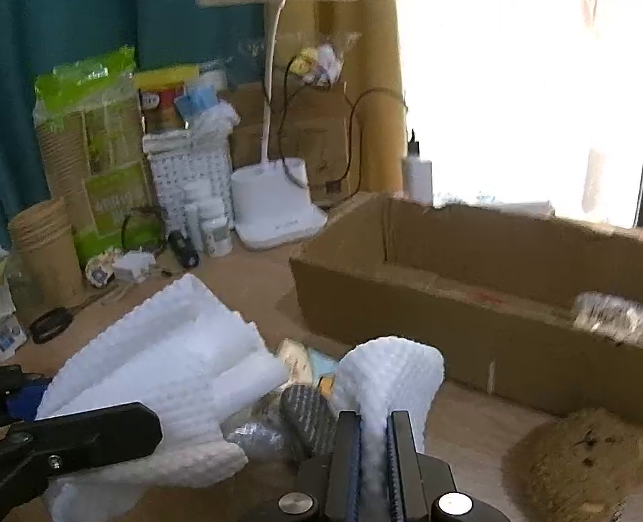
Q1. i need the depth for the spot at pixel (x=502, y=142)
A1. 1.550 m or so.

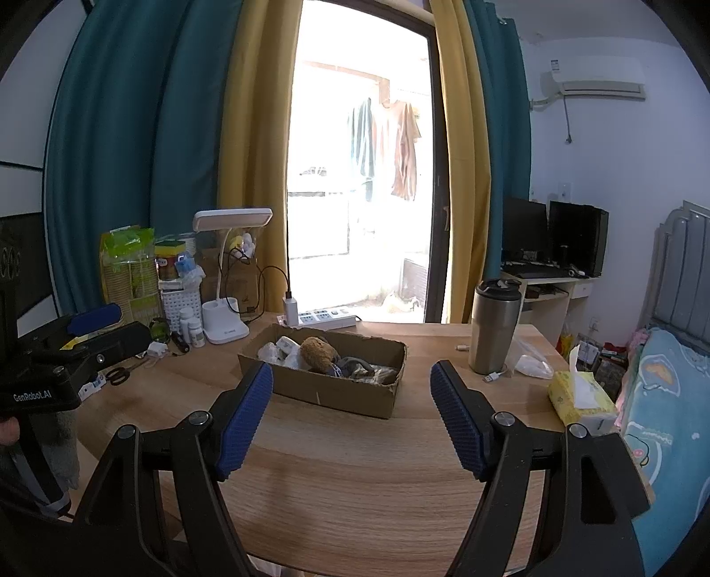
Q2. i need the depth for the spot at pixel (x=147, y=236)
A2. 0.501 m or so.

